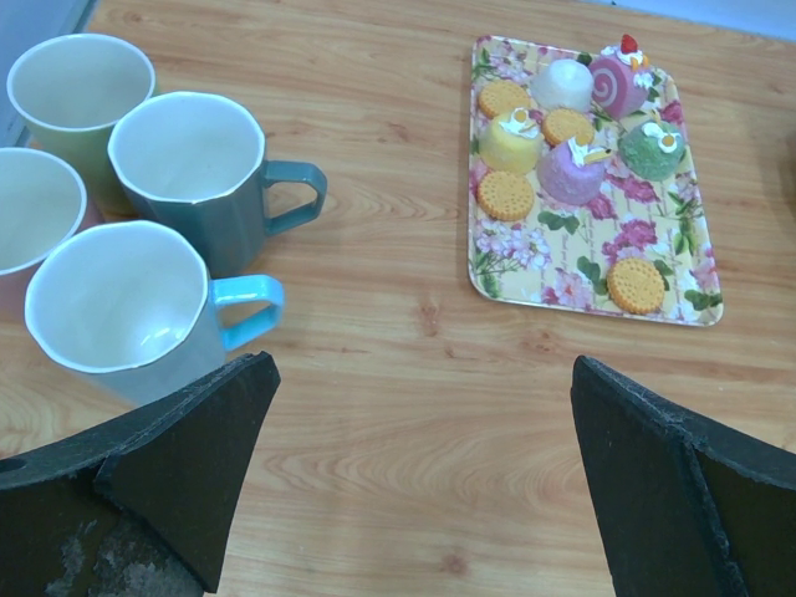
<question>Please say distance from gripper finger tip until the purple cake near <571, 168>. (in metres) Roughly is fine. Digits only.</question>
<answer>0.35</answer>
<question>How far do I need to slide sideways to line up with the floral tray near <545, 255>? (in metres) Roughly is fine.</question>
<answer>right: 0.10</answer>
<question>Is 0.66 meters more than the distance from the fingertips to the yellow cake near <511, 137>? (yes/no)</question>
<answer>yes</answer>
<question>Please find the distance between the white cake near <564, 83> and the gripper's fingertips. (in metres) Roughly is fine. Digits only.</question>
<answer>0.44</answer>
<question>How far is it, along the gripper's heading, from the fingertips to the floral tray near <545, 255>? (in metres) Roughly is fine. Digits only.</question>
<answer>0.23</answer>
